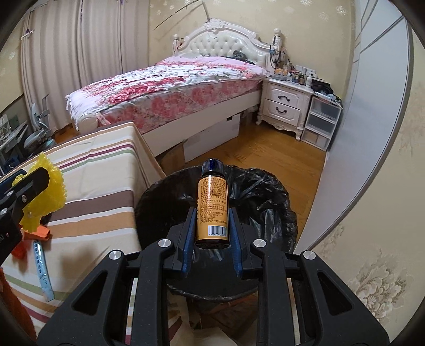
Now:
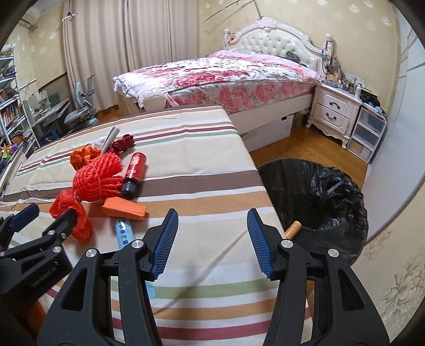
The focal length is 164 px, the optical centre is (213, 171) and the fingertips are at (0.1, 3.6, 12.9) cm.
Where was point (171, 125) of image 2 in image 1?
[82, 150]
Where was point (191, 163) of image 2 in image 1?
[83, 188]
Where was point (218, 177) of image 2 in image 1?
[97, 200]
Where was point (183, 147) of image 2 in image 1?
[82, 173]
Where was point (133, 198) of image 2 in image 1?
[45, 222]
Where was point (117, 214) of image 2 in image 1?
[33, 236]
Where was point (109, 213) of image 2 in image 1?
[29, 236]
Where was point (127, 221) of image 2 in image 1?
[39, 241]
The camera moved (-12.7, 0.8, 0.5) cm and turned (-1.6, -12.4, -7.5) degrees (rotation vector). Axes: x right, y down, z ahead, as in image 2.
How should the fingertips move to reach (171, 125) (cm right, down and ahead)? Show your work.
Match in image 1: (82, 150)
Lens distortion: too large to triangulate
Depth ≈ 32.7 cm
Right of the camera ≈ -8.7 cm
Down from the camera ≈ -9.7 cm
From the fingertips = (right, down, depth) − fingertips = (-8.7, -9.7, 32.7) − (0.1, 3.6, 12.9) = (-8.8, -13.3, 19.8) cm
Would the fingertips close on that exact spot? no
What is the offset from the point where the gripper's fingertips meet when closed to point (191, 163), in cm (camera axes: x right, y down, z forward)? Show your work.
Match in image 1: (83, 188)
Lens distortion: too large to triangulate
Depth ≈ 23.2 cm
Right of the camera = (x − centre x) × depth ÷ focal length = (191 − 213) × 23.2 ÷ 164 = -3.1 cm
Down from the camera = (y − centre y) × depth ÷ focal length = (163 − 171) × 23.2 ÷ 164 = -1.1 cm
From the fingertips = (right, down, depth) − fingertips = (-3.1, -1.1, 23.2) − (0.1, 3.6, 12.9) = (-3.2, -4.7, 10.3) cm
Would the fingertips close on that exact spot? no
